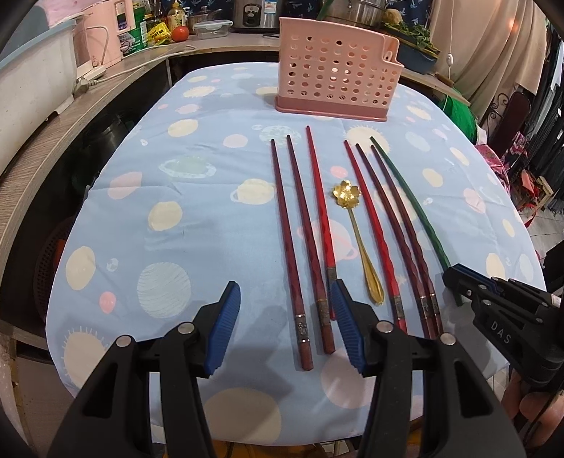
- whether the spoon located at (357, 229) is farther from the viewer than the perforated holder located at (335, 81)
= no
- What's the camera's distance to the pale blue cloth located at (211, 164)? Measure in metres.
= 0.226
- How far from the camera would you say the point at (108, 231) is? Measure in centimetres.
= 17.3
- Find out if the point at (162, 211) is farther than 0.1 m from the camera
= yes
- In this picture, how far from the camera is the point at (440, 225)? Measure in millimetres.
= 201
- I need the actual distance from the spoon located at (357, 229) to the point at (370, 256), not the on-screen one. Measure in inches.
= 1.1
